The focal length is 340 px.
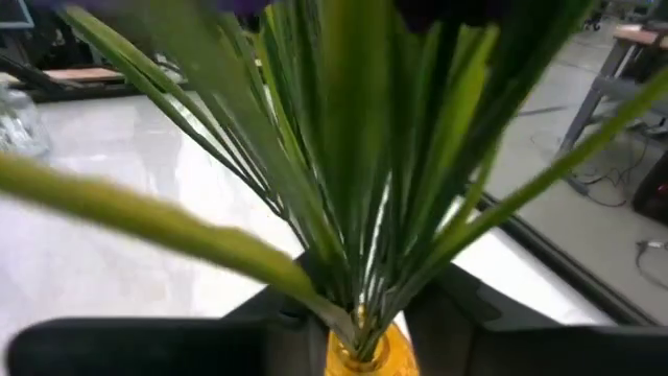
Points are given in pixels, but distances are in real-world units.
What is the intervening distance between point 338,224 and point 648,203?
2561mm

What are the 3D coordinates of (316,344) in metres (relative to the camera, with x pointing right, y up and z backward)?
(-0.004, -0.029, -0.064)

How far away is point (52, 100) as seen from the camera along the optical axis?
577 mm

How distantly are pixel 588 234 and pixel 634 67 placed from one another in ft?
4.135

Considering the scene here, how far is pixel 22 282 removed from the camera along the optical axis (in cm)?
29.2

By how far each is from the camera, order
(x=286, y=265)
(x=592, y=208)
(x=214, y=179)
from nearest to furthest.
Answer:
(x=286, y=265)
(x=214, y=179)
(x=592, y=208)

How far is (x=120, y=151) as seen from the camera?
1.545 ft

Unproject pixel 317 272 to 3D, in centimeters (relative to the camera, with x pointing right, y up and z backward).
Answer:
(-0.4, -1.9, -7.6)

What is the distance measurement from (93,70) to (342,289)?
2.784ft

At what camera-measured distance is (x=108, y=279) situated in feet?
0.992

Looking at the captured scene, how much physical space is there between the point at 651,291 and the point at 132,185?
6.603 ft

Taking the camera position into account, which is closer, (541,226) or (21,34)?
(541,226)

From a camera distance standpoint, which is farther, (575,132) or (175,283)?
(575,132)

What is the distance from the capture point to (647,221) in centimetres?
187.9

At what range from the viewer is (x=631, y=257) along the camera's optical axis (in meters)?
1.638

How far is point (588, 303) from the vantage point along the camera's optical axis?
0.325 m

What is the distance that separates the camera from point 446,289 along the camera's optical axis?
6.9cm

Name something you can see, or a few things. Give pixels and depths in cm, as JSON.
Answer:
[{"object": "green stems", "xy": [355, 188], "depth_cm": 7.4}]
